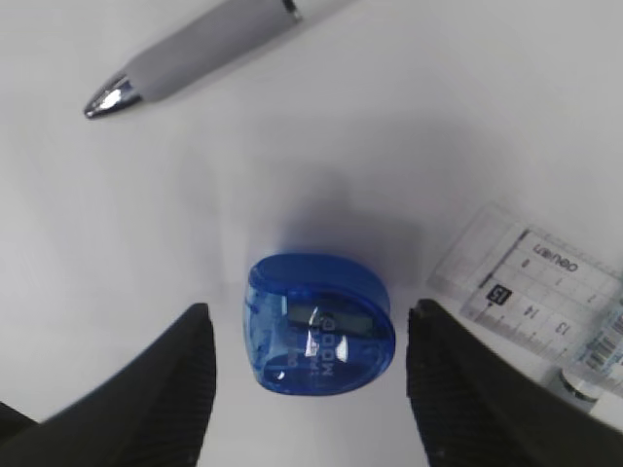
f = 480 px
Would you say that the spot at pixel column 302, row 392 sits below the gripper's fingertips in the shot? yes
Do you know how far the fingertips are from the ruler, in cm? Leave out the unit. 5.3
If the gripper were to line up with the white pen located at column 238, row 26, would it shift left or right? left
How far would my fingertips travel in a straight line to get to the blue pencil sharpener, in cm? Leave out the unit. 0.5
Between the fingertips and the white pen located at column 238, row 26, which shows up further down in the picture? the fingertips
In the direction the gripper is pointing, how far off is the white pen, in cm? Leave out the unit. 1.0
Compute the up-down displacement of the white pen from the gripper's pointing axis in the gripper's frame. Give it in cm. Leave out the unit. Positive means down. -6.8
